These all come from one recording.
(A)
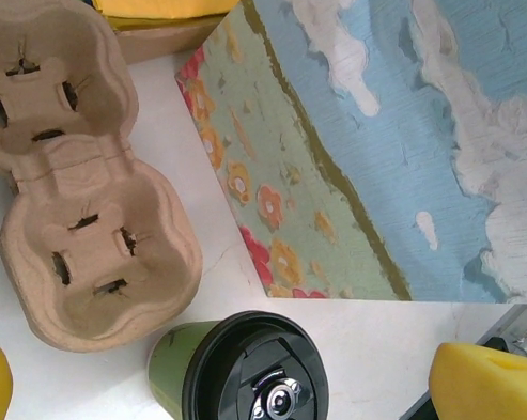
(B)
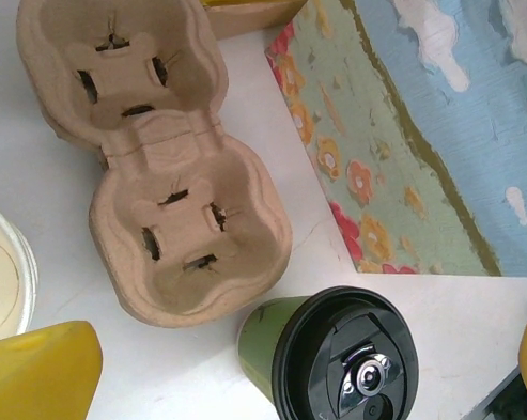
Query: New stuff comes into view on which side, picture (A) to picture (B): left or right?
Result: left
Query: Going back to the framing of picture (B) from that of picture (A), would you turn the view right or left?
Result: left
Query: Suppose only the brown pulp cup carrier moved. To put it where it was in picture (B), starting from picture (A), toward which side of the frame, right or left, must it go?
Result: right
